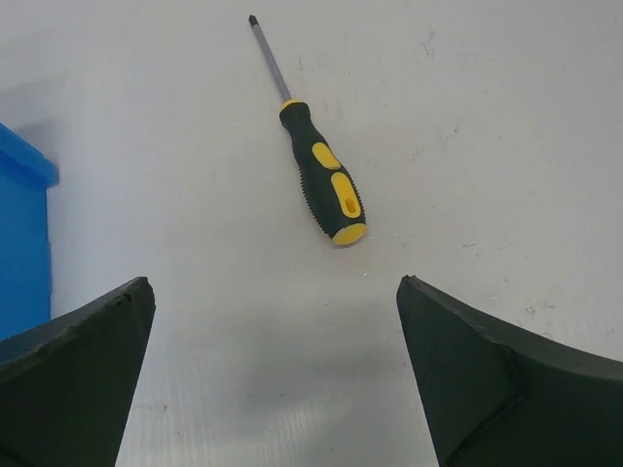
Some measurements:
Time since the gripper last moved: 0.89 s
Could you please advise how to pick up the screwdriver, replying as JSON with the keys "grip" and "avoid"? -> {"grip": "hold it around the thick handle", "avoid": "pointing the tip at anyone"}
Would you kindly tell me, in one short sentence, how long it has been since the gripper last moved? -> It has been 0.89 s since the gripper last moved.
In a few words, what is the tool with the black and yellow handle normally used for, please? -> Turning screws.
Tell me the along-axis distance from the gripper's tips to the screwdriver near (307, 141). Measure in inches. Answer in JSON. -> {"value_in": 5}
Is the gripper more to the left than the screwdriver near (307, 141) is? Answer in JSON. -> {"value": true}
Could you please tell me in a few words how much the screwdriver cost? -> The photo can't show its price.
